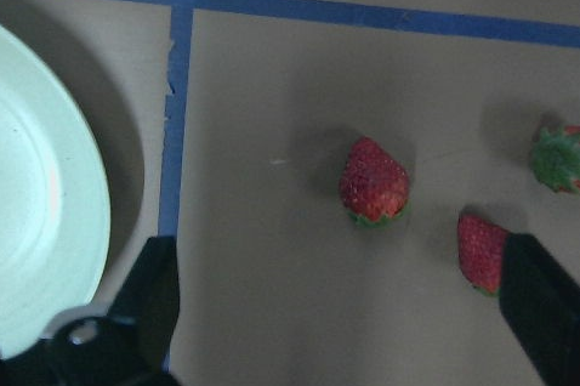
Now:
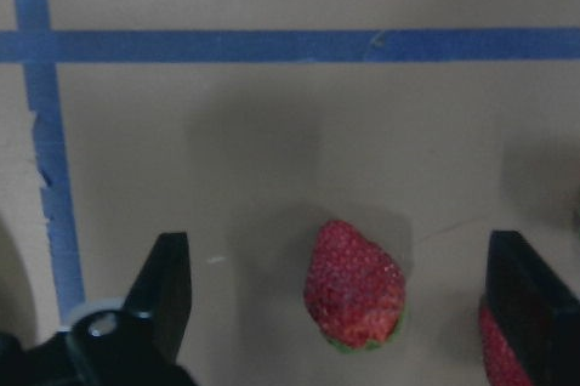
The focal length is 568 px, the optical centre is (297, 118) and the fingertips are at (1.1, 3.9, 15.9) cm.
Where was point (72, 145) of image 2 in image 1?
[193, 66]
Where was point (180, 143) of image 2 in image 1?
[266, 74]
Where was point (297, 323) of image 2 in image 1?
[331, 209]
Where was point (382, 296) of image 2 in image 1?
[394, 184]
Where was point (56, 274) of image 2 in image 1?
[164, 161]
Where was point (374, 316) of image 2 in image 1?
[388, 196]
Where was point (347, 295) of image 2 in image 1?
[371, 179]
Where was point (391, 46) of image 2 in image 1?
[414, 21]
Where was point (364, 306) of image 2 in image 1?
[382, 188]
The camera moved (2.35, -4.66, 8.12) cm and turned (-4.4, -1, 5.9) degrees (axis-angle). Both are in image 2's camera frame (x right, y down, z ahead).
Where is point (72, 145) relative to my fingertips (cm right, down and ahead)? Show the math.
In image 1: (193, 66)
Lens distortion: small
Corrected for the turn = (193, 66) rotated by (4.4, 1, -5.9) degrees = (195, 33)
Shift in x = 195 - 72 = 123 px
Pixels from centre = 195 - 297 = -102 px
Depth = (focal length × move right - pixels from centre × move ahead) / shift = (568 × 2.35 - (-102) × 8.12) / 123 = (1334.8 - (-828.24)) / 123 = 2163.04 / 123 = 17.6 cm
Right of the camera = (x - centre x) × depth / focal length = (72 - 297) × 17.6 / 568 = -7.0 cm
Down from the camera = (y - centre y) × depth / focal length = (145 - 118) × 17.6 / 568 = 0.8 cm
From the fingertips = (right, down, depth) - fingertips = (-7.0, 0.8, 17.6) - (1.1, 3.9, 15.9) = (-8.1, -3.1, 1.7) cm
Would closing now pinch that exact spot? no
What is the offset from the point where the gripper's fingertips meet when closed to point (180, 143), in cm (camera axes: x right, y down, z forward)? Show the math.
In image 1: (266, 74)
Lens distortion: small
Corrected for the turn = (266, 74) rotated by (4.4, 1, -5.9) degrees = (269, 33)
Shift in y = 33 - 143 = -110 px
Pixels from centre = 33 - 118 = -85 px
Depth = (focal length × move down - pixels from centre × move ahead) / shift = (568 × (-4.66) - (-85) × 8.12) / (-110) = (-2646.88 - (-690.2)) / (-110) = -1956.68 / (-110) = 17.8 cm
Right of the camera = (x - centre x) × depth / focal length = (180 - 297) × 17.8 / 568 = -3.7 cm
Down from the camera = (y - centre y) × depth / focal length = (143 - 118) × 17.8 / 568 = 0.8 cm
From the fingertips = (right, down, depth) - fingertips = (-3.7, 0.8, 17.8) - (1.1, 3.9, 15.9) = (-4.8, -3.1, 1.9) cm
Would closing now pinch that exact spot? no
